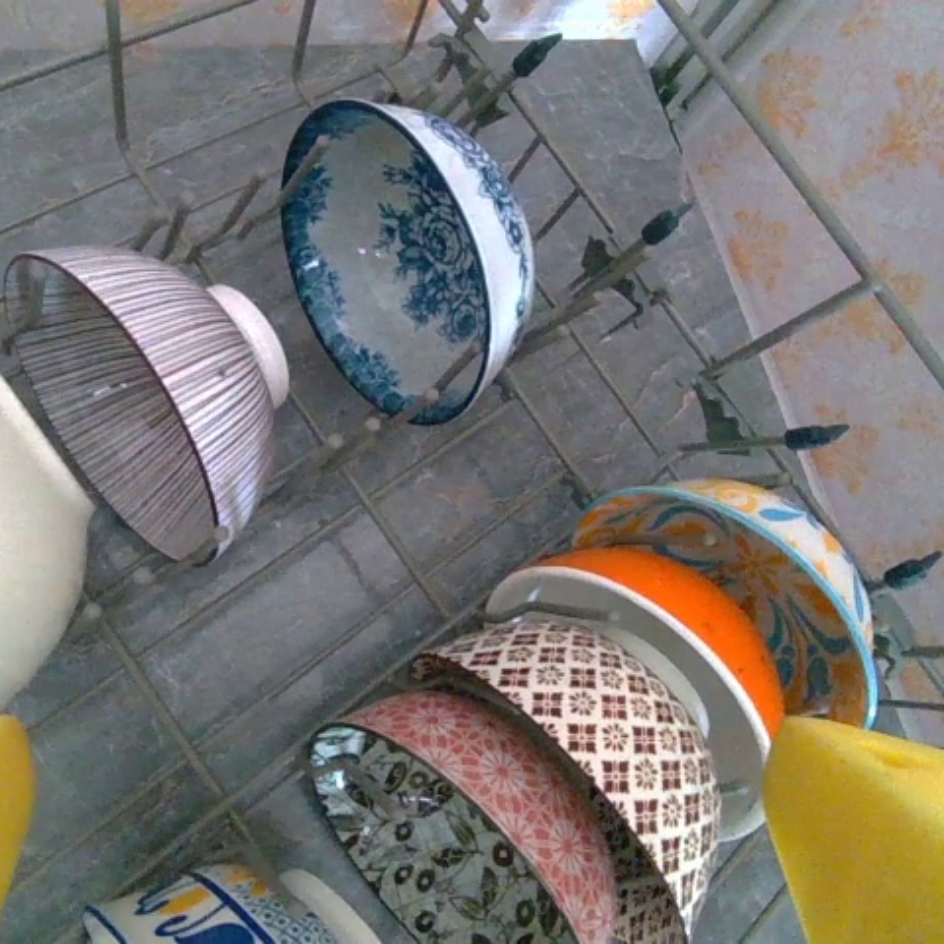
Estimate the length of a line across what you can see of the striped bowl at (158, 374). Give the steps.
Actual size ~ 9.1 cm
Edges: (84, 249), (246, 518)
Apparent size = sqrt((246 - 84)**2 + (518 - 249)**2) = 314 px
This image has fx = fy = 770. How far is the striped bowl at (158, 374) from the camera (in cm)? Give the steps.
Depth = focal length * actual size / apparent size = 770 * 9.1 / 314 = 22.3 cm
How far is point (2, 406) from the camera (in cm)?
19.1
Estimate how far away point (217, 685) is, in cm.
31.4
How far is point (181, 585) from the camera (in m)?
0.32
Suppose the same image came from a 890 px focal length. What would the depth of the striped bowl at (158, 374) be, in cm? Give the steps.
Depth = focal length * actual size / apparent size = 890 * 9.1 / 314 = 25.8 cm
